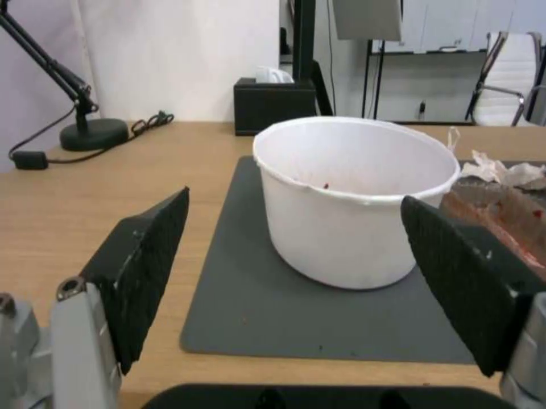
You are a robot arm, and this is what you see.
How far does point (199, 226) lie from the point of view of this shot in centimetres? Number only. 39.3
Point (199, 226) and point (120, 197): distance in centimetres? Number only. 16.6
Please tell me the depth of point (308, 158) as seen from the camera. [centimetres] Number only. 42.4
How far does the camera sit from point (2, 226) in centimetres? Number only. 39.2
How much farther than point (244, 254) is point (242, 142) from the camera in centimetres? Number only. 32.7
